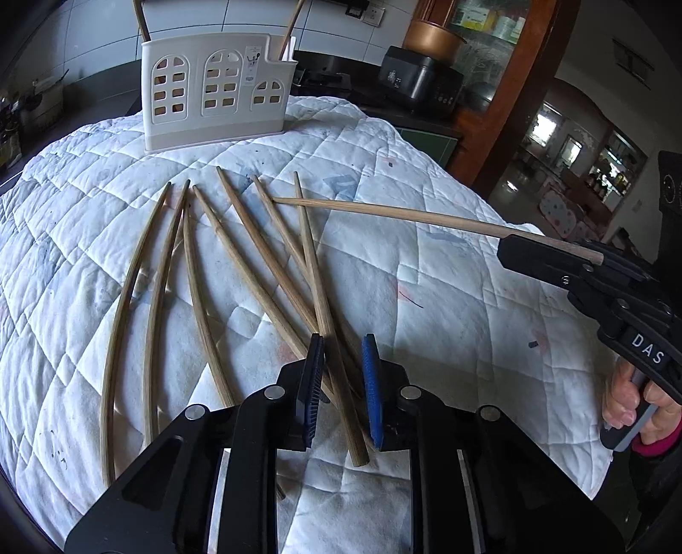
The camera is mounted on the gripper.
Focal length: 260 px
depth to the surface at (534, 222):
102.6 inches.
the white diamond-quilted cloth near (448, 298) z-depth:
7.5 inches.
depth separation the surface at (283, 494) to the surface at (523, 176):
138.2 inches.
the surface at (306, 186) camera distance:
9.5 inches.
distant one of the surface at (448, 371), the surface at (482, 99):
The surface at (482, 99).
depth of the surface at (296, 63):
9.6 inches.
